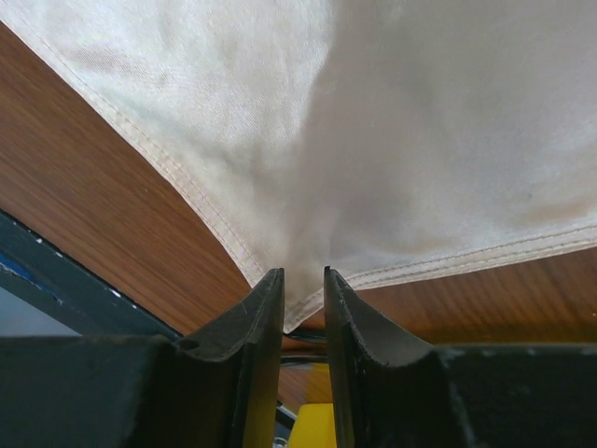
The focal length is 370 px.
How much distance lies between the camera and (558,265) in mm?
129

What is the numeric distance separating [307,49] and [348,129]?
0.088 ft

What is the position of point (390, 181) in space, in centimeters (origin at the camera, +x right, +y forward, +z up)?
(2.9, 12.5, 1.6)

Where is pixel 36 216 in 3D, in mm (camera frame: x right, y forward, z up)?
(-153, 207, 8)

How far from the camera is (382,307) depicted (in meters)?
0.18

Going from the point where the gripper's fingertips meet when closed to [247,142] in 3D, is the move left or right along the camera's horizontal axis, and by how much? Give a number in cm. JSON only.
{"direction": "left", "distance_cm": 1.9}

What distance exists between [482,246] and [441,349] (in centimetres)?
11.3

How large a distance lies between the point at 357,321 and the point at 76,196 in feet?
0.53

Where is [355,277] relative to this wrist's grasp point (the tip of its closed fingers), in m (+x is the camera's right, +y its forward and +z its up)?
(0.024, 0.016, -0.004)

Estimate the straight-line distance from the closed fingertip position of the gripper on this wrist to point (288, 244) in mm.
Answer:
17

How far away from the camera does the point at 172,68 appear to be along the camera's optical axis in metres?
0.12

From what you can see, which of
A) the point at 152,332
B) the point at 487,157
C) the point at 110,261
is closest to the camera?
the point at 487,157

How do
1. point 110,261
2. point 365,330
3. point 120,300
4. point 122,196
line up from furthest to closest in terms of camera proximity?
point 120,300 > point 110,261 > point 122,196 > point 365,330

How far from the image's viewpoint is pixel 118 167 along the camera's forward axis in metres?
0.16

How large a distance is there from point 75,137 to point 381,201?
127 millimetres

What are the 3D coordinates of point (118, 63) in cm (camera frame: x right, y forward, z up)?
(-6.2, 11.9, 5.5)

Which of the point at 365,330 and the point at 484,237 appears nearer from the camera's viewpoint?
the point at 365,330

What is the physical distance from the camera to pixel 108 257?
218mm

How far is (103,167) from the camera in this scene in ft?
0.52

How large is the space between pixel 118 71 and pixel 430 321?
16.5 centimetres

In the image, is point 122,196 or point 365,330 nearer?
point 365,330

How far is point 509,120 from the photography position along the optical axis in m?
0.10

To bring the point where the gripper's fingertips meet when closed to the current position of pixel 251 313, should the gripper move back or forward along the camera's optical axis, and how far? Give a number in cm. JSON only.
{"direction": "back", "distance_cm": 5.5}

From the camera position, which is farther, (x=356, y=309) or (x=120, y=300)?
(x=120, y=300)

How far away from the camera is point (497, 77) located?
0.09m

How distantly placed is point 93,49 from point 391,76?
9.5 cm

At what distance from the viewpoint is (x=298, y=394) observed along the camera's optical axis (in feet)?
0.98
